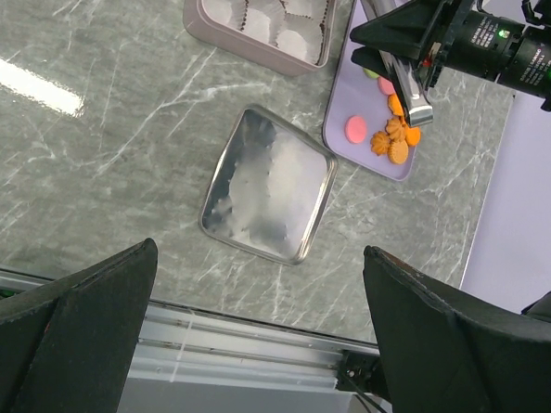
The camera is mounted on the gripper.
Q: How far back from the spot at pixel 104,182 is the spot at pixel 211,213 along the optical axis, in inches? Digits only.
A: 2.9
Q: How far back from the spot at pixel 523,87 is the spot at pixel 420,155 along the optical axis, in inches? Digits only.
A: 13.7
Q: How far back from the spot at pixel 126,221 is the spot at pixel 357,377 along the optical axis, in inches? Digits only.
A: 8.9
